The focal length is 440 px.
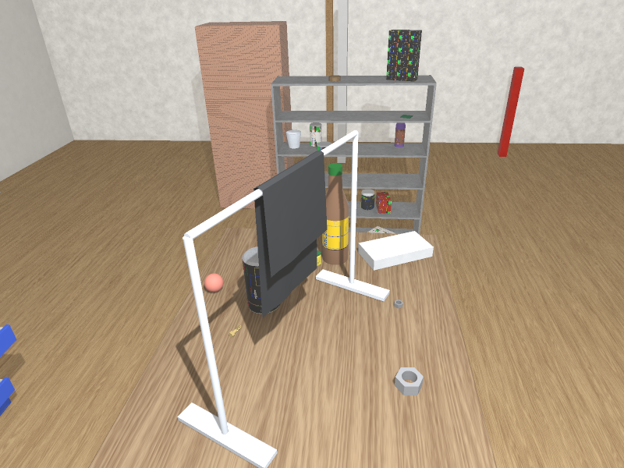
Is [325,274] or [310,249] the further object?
[325,274]

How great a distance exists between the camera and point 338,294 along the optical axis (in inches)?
36.26

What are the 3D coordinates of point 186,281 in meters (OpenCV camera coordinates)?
(-0.658, 0.248, 2.314)

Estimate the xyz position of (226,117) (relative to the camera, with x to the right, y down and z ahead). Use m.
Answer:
(-0.528, -0.721, 2.725)

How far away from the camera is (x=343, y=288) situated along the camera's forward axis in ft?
3.07

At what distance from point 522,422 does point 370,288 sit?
1026 millimetres

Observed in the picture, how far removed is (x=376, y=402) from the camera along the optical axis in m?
0.69

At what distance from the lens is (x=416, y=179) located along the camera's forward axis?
2.47 m

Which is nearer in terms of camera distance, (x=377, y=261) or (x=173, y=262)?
(x=377, y=261)

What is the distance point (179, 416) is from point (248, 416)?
10.2 cm

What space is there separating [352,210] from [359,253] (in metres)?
0.23

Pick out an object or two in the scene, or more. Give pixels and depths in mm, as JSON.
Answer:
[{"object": "box", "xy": [395, 249], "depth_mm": 1014}, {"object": "nut", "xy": [408, 386], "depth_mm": 684}, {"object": "bottle", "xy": [335, 219], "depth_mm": 957}, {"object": "ball", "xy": [214, 282], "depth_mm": 915}]

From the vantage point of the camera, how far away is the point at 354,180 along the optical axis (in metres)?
0.81

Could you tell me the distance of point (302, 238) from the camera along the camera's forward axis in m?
0.68

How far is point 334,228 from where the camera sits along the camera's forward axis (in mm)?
968

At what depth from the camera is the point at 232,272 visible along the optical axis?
39.38 inches

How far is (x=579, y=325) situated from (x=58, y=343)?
90.43 inches

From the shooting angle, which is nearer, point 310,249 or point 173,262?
point 310,249
